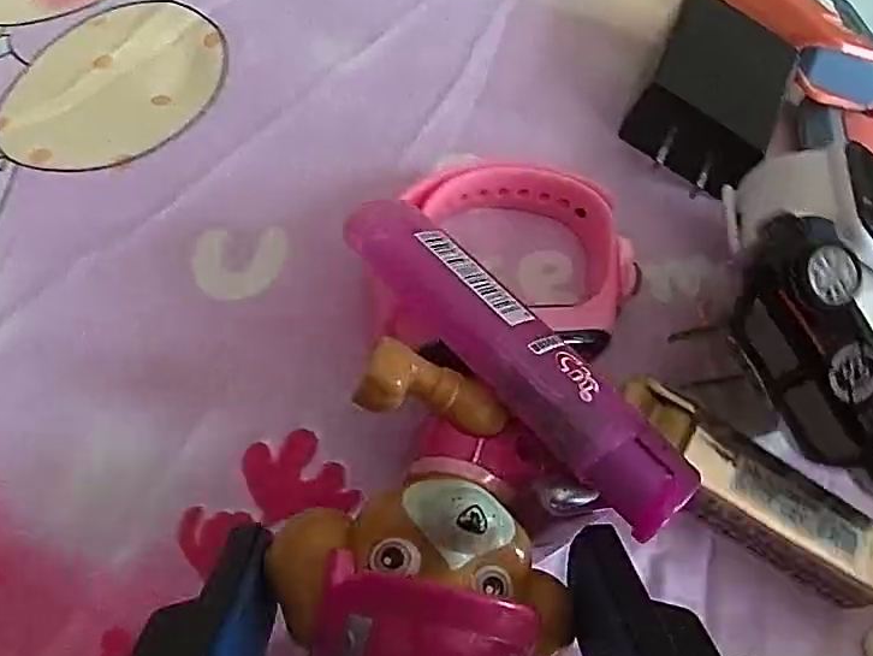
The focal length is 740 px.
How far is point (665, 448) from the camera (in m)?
0.116
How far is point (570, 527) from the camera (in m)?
0.121
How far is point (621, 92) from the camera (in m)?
0.205
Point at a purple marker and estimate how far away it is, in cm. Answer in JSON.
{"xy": [542, 380], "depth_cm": 11.9}
